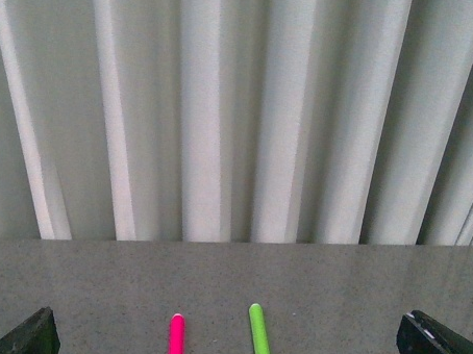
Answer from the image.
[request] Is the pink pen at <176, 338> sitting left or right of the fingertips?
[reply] left
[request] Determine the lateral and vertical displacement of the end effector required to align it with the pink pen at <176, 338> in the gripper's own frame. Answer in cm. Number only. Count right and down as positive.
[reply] -2.0, 26.1
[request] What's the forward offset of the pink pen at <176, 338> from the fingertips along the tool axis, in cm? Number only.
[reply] 25.6
